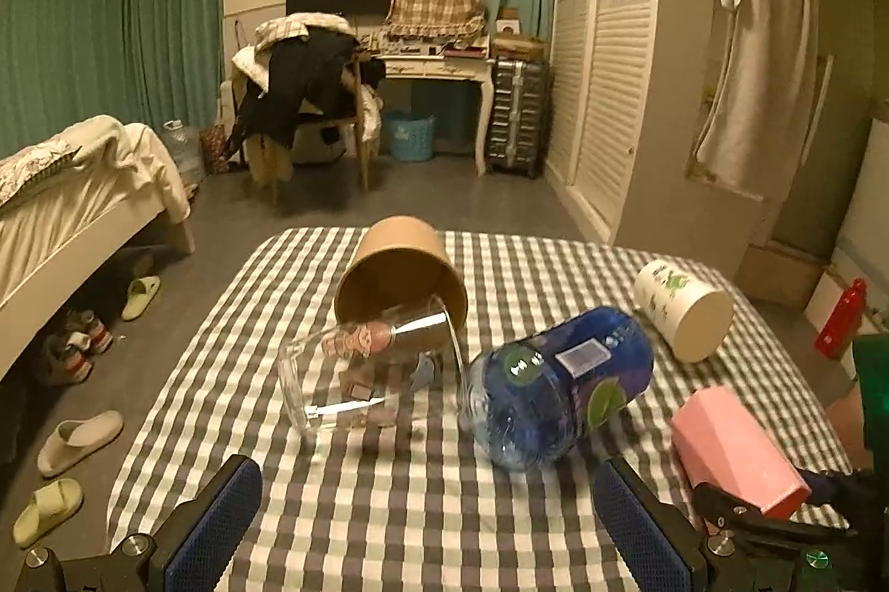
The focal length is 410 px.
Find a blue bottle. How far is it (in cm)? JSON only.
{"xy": [559, 387], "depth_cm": 18.7}
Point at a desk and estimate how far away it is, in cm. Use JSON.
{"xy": [434, 66], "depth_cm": 184.3}
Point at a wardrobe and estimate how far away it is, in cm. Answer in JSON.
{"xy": [605, 59], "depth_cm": 129.0}
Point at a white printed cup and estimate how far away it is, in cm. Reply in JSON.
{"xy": [681, 309], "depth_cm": 27.3}
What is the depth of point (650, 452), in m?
0.230
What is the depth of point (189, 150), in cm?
207.9
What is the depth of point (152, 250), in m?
1.459
